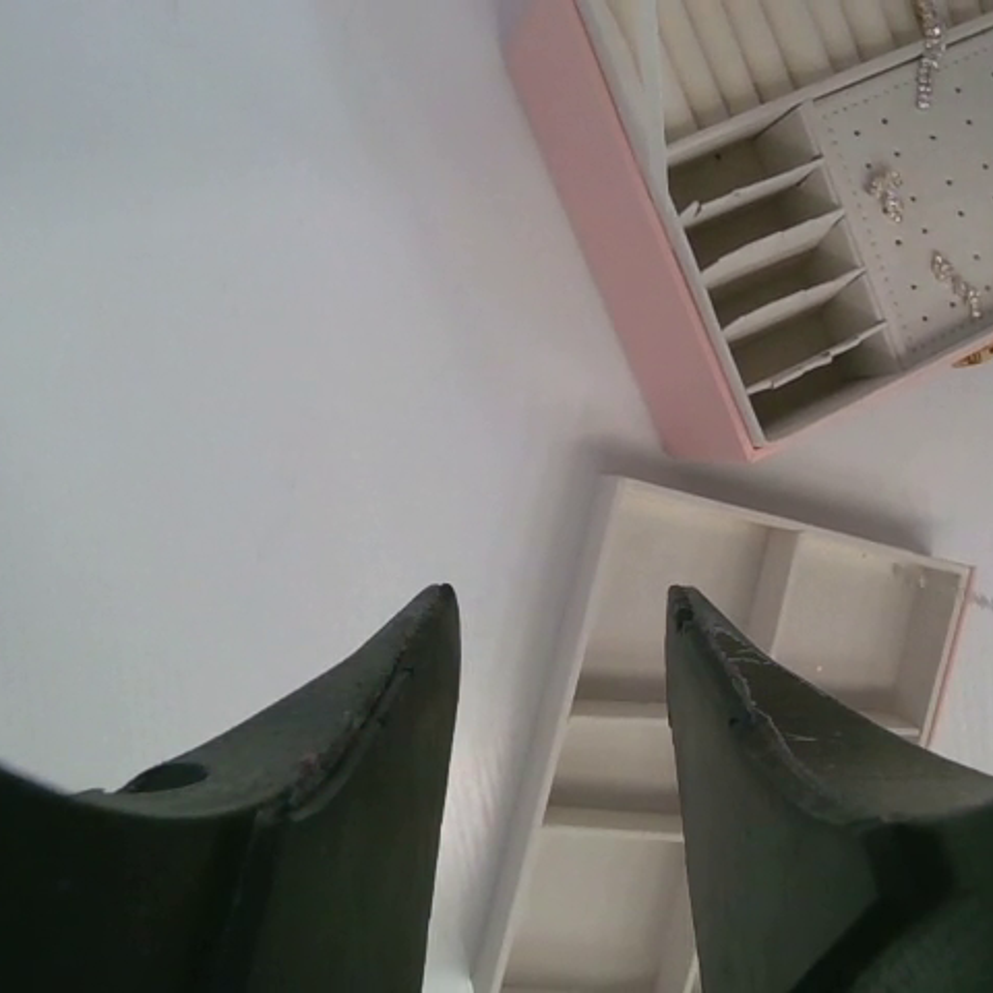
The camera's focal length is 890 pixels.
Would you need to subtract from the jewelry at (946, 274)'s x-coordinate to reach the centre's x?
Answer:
Yes.
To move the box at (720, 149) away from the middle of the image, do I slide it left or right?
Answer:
Right.
